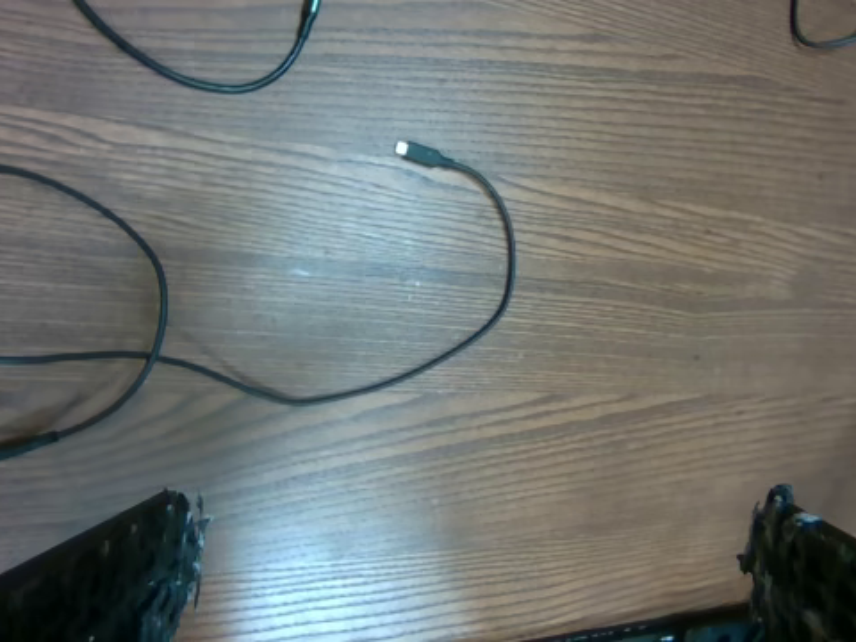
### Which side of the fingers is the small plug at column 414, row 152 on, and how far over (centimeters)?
Should be 4.7 cm left.

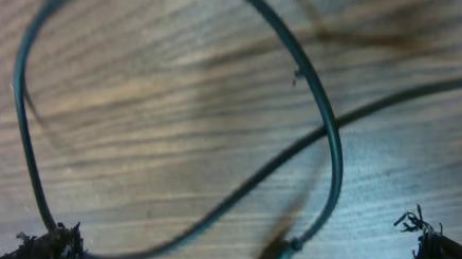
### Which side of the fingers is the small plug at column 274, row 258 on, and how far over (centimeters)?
Should be 1.2 cm right.

